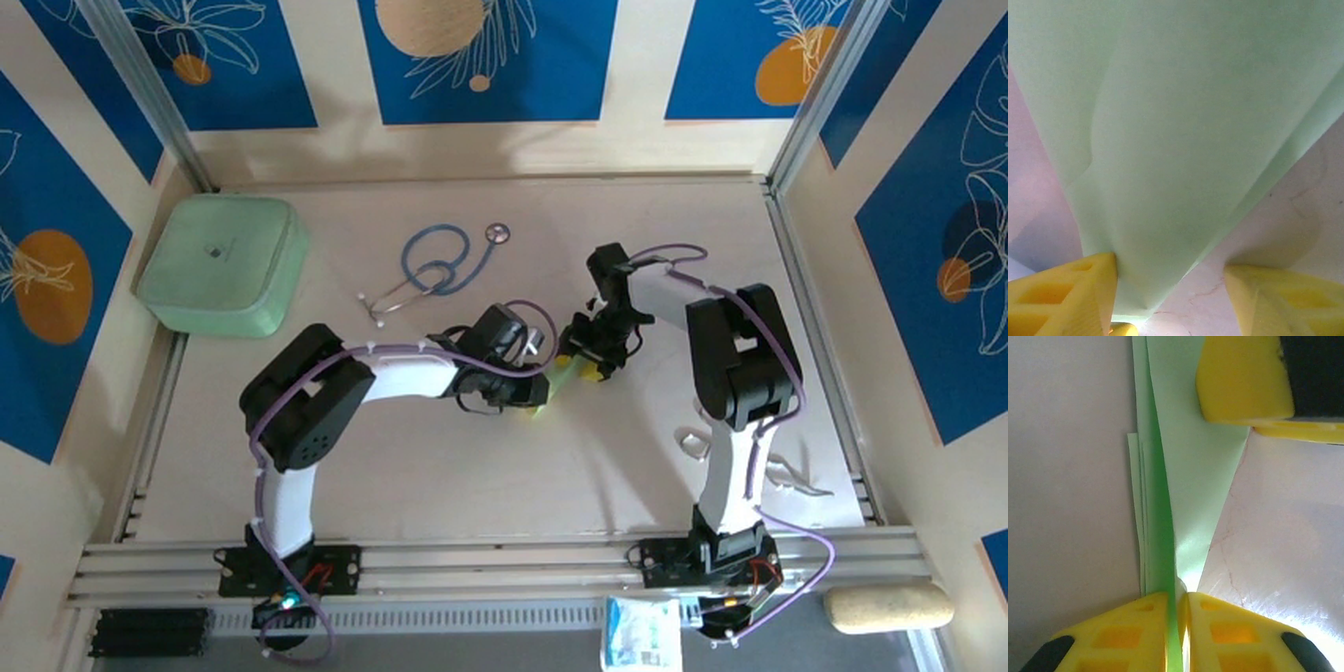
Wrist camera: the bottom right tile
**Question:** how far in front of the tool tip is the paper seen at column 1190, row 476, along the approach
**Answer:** Approximately 0.021 meters.

